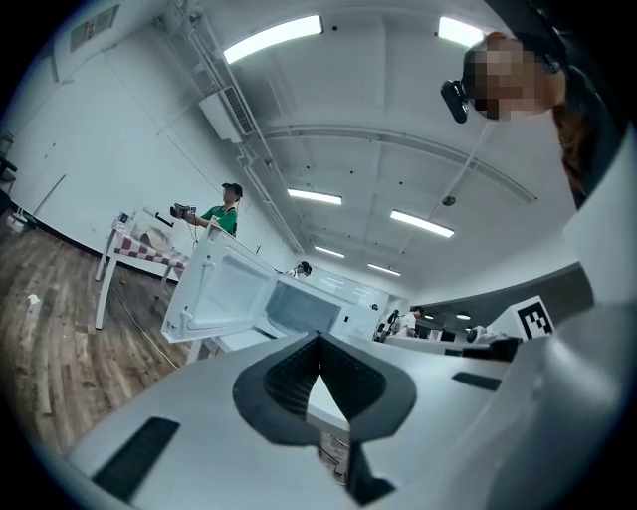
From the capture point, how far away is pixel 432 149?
5.519 ft

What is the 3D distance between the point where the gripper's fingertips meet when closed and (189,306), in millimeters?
290

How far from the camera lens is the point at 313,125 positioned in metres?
2.110

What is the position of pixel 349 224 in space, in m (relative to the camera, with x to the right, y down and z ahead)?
(1.007, -1.109, 4.875)

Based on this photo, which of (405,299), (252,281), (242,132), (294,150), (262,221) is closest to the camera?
(252,281)

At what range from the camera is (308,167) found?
3323mm

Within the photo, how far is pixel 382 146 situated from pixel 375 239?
10.679 feet

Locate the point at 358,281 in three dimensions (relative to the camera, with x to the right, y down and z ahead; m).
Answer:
(1.538, 0.925, 5.742)

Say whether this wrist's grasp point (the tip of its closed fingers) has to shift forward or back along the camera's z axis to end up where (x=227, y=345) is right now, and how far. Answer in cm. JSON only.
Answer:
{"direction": "forward", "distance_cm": 22.1}

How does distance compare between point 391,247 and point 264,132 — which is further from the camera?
point 391,247

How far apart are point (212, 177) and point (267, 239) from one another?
2.608 m

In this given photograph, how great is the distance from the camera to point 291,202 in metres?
4.681

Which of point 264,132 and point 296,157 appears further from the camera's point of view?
point 296,157

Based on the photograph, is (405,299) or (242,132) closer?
(242,132)

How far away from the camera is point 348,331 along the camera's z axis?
1.641 ft

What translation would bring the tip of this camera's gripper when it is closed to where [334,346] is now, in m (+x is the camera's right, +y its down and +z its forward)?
(0.002, 0.003, -0.023)

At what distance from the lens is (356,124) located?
185.1 cm

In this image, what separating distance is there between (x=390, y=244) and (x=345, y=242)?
6.144 ft

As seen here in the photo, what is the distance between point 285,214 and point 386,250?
12.438 feet

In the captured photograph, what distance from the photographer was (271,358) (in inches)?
2.67

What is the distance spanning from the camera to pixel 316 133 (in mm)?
2294

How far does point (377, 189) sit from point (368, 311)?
338.0 cm

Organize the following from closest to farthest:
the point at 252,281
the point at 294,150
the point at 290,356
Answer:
the point at 290,356 → the point at 252,281 → the point at 294,150

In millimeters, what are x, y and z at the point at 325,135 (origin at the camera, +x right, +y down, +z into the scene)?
(113, -2173, 2241)

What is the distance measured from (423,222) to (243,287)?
299.4 cm

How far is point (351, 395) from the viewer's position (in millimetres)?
67

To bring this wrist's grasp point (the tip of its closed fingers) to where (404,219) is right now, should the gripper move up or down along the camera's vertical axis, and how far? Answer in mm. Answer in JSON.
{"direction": "up", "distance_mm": 773}
